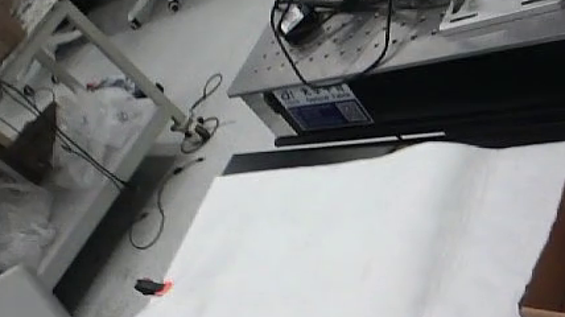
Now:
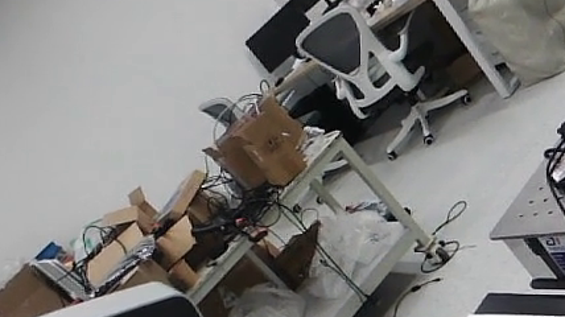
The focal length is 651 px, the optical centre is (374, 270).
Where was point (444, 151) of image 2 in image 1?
[192, 18]
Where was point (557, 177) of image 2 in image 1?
[286, 29]
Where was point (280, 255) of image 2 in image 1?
[13, 145]
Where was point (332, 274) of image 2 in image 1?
[79, 161]
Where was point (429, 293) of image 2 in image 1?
[193, 175]
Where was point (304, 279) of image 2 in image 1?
[46, 169]
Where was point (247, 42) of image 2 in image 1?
out of view
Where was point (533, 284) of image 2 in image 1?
[277, 143]
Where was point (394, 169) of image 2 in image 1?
[138, 40]
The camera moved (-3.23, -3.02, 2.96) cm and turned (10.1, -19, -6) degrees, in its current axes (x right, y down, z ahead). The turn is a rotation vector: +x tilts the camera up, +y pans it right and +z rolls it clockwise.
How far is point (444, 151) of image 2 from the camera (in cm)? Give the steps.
Same point in image 1: (192, 18)
Lens distortion: small
Without the rotation = (192, 18) rotated by (-10.1, 19, 6) degrees = (435, 143)
Disparity in x = 435 - 444 = -9 px, too small to triangulate
Depth by eye ≈ 320.4 cm
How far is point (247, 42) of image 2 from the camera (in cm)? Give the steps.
Same point in image 1: out of view, so can't triangulate
Depth by eye ≈ 400.0 cm
